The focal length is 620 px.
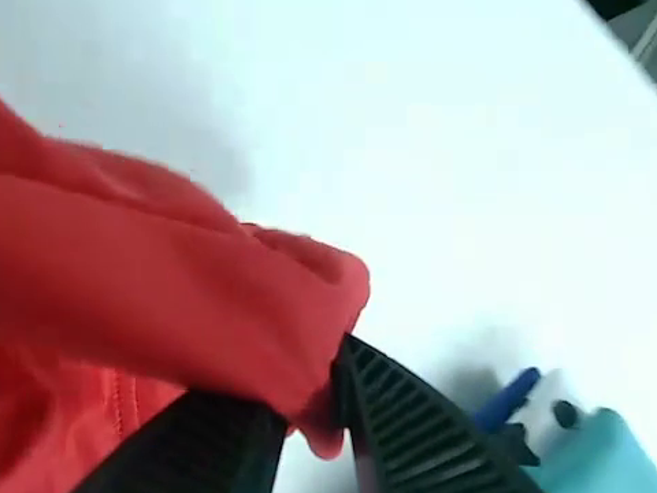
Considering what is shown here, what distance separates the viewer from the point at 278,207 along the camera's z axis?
0.789 ft

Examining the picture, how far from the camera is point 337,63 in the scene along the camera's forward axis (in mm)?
258

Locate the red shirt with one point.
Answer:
(111,286)

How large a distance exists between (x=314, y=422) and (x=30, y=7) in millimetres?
181

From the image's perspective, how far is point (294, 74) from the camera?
251mm

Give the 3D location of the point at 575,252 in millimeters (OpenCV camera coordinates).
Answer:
(116, 3, 291)

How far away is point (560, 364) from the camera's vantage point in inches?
11.04

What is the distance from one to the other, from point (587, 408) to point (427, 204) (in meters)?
0.102

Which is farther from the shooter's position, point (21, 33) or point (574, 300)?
point (574, 300)

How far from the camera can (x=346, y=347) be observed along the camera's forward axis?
5.11 inches

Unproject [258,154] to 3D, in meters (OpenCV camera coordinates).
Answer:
(-0.027, -0.036, 0.241)

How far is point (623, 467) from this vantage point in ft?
0.697

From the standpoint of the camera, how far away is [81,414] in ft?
0.613

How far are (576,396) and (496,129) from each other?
0.398 ft

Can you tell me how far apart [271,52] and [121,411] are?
145mm

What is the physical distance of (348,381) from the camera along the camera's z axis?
0.123 meters

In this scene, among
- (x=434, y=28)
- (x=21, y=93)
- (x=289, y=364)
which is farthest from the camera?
(x=434, y=28)

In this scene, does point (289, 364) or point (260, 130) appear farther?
point (260, 130)
